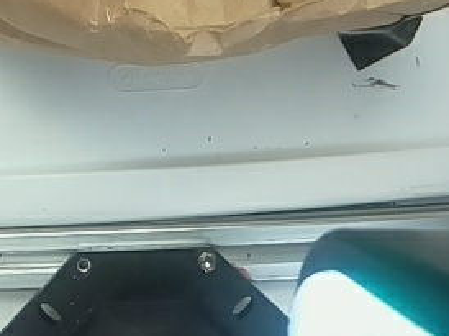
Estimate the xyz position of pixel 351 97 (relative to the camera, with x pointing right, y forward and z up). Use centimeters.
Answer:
(6.6, 30.3, 3.7)

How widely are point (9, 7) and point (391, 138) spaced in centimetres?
22.0

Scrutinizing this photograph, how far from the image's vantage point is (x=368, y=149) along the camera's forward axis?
1.007 ft

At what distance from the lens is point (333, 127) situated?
302mm

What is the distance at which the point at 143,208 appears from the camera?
282mm

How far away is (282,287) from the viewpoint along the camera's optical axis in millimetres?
299

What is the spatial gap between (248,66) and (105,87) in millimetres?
75

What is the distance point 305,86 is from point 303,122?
0.02m

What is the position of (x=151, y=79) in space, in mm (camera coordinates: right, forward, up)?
(-36, 278, 45)

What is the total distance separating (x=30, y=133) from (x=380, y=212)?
18.6 centimetres

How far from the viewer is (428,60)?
310 millimetres

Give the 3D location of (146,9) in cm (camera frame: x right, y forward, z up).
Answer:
(-3.8, 27.7, 8.2)

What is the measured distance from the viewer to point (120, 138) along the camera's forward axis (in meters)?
0.28

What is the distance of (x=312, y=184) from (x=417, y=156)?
2.27 inches

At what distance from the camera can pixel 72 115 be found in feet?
0.89

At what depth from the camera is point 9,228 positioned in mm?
269

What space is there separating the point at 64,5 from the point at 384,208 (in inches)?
8.58

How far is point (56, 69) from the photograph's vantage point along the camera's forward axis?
26.7 centimetres
